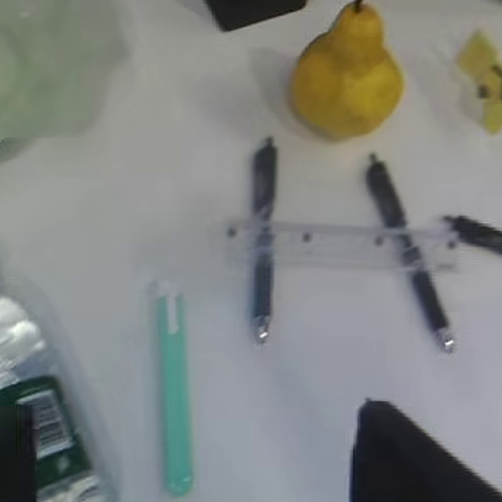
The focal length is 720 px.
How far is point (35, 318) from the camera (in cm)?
43.6
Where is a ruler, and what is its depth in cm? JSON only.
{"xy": [340, 244], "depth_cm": 47.6}
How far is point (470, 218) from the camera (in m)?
0.501
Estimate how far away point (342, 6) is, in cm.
56.3
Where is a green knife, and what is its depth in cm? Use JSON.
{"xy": [174, 388], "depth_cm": 42.4}
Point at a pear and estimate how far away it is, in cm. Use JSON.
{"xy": [346, 75], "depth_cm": 46.3}
